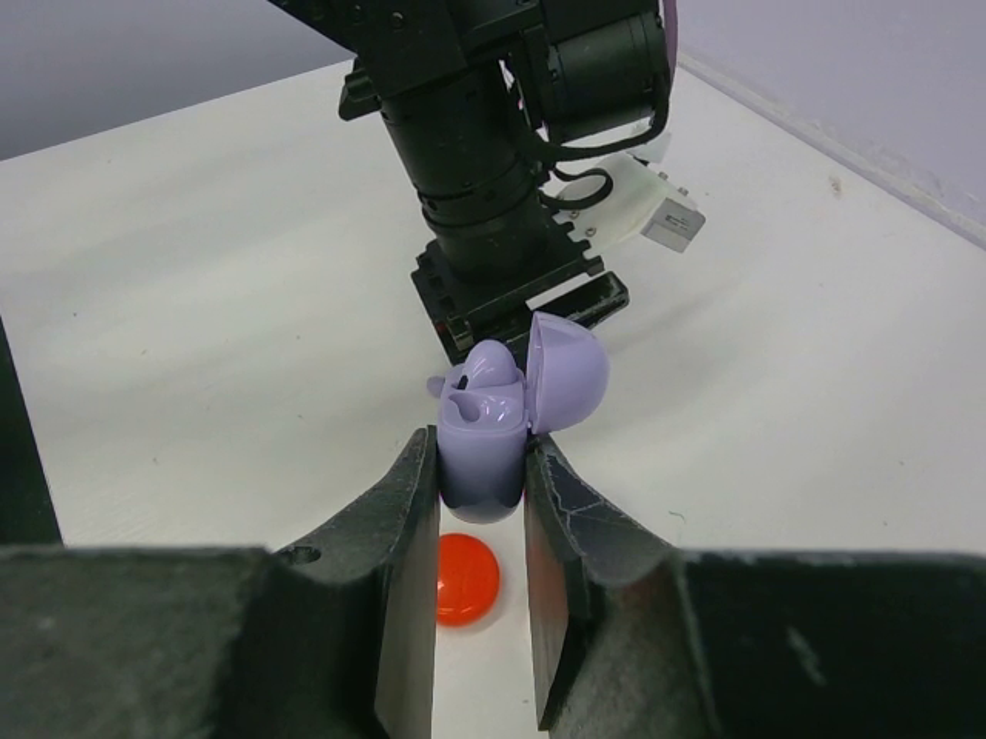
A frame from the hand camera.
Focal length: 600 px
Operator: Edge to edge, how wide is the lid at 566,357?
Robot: Approximately 0.7 inches.
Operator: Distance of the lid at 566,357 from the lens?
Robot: Approximately 5.1 inches.
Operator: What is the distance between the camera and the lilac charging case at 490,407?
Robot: Approximately 5.4 inches.
